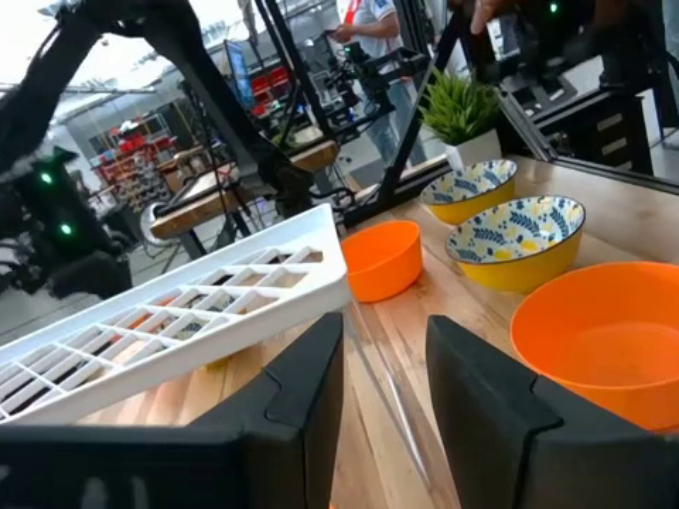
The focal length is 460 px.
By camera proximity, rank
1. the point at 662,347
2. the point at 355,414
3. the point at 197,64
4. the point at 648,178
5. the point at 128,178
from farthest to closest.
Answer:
1. the point at 128,178
2. the point at 197,64
3. the point at 648,178
4. the point at 355,414
5. the point at 662,347

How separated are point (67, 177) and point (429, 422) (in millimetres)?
487

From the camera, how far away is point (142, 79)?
336.6 cm

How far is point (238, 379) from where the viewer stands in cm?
49.6

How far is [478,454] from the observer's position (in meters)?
0.075

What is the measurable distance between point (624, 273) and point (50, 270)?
559mm

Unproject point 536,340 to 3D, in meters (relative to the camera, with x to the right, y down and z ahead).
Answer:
(0.139, 0.060, 0.317)

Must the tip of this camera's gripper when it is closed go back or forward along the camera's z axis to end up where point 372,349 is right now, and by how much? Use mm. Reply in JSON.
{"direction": "forward", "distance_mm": 326}

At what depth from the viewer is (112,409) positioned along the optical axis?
57.3 cm

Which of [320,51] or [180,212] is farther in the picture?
[320,51]

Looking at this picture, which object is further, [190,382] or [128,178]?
[128,178]

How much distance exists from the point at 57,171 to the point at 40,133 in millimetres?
45

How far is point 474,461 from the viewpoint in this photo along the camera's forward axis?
77mm

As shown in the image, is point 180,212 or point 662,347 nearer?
point 662,347

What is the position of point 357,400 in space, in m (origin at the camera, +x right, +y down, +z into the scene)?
(0.015, 0.121, 0.377)

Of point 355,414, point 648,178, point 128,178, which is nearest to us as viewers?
point 355,414

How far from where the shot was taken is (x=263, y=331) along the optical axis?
0.201 meters

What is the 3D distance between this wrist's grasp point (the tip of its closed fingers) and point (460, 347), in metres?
0.025

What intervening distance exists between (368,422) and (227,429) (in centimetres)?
31.3

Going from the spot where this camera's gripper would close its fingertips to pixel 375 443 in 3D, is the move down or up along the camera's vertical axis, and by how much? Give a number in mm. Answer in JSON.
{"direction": "down", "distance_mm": 116}

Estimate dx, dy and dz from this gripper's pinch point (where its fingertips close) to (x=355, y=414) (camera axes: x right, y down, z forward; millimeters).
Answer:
(0, 107, 253)

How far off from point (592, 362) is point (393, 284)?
23.1 cm

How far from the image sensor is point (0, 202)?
49.8 centimetres

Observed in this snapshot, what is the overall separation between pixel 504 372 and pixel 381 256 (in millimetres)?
500

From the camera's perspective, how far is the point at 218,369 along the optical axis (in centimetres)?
53.7

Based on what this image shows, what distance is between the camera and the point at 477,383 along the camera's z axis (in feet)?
0.246

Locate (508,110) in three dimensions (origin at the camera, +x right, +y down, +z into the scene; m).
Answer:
(0.259, -0.220, 0.693)
